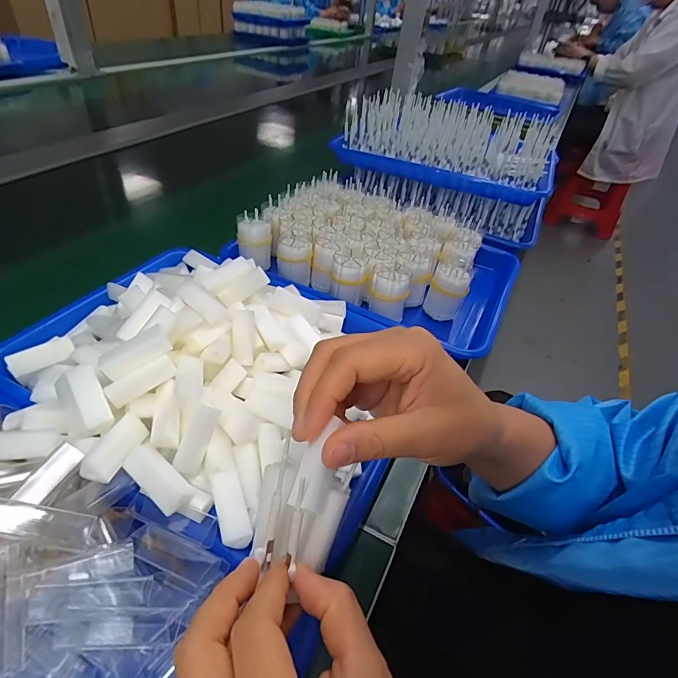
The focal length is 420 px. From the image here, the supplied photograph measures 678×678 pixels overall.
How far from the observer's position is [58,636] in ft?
0.689

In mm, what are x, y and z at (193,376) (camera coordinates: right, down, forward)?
(-103, 27, 298)

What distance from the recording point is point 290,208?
53.5 centimetres

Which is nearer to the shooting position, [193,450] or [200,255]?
[193,450]

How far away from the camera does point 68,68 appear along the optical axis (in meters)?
1.194

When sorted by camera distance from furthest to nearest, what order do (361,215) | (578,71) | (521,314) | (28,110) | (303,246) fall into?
(578,71) → (521,314) → (28,110) → (361,215) → (303,246)

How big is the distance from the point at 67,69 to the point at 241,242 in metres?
1.147

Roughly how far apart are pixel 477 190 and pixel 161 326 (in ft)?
1.596

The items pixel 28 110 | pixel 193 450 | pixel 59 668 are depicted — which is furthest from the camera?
pixel 28 110

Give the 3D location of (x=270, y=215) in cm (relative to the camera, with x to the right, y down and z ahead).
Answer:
(-8.4, -14.9, 51.3)

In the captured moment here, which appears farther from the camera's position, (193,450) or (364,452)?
(193,450)

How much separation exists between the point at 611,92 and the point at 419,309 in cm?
252.7

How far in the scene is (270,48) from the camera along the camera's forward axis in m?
2.100

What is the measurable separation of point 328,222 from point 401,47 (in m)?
0.525

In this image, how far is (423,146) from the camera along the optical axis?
0.659 m

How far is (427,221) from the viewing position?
545mm

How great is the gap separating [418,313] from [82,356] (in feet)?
1.139

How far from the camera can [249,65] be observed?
2.182m

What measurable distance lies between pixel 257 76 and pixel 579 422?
2.466 metres

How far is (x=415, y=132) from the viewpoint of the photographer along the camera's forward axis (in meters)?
0.651

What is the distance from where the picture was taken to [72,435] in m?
0.277

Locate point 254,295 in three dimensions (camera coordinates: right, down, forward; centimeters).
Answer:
(-7.6, -3.9, 37.9)

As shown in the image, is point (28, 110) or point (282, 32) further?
point (282, 32)
